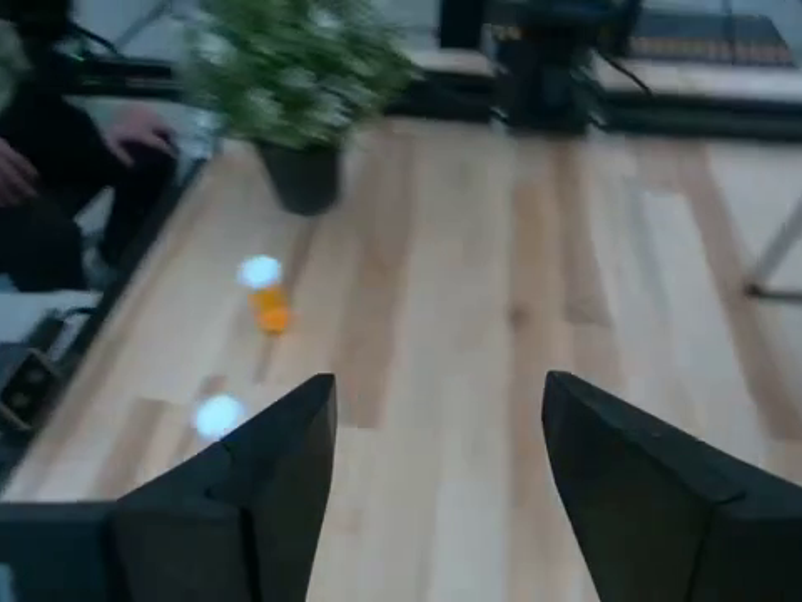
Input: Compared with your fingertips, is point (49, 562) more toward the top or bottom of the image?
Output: bottom
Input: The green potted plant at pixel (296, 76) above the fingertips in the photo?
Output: yes
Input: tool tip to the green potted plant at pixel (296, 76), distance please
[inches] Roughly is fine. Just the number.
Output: 13
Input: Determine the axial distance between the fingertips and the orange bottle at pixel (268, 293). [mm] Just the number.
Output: 279
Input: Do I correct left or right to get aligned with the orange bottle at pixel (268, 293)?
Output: left
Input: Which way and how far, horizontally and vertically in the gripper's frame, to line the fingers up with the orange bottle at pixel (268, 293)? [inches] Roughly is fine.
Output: 4 to the left and 3 down
